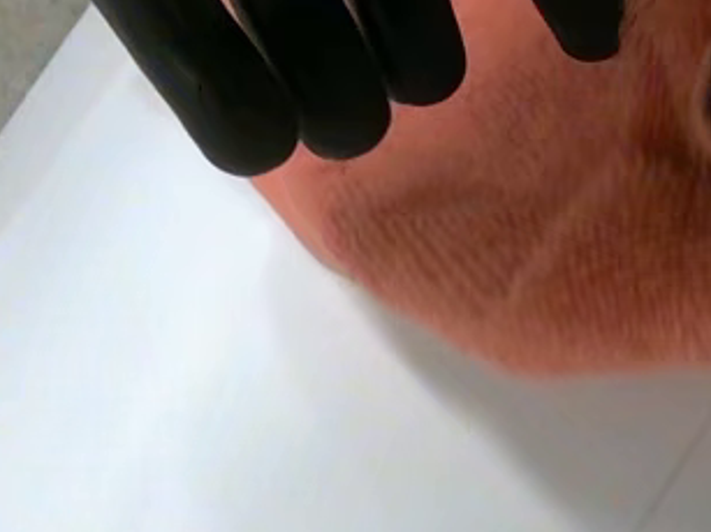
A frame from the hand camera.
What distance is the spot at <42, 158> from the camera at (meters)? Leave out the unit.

0.476

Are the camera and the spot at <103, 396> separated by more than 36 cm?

No

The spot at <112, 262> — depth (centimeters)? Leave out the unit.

32.7

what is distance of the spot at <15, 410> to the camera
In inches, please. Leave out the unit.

13.0

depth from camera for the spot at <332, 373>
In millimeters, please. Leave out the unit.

200

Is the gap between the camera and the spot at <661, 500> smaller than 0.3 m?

Yes

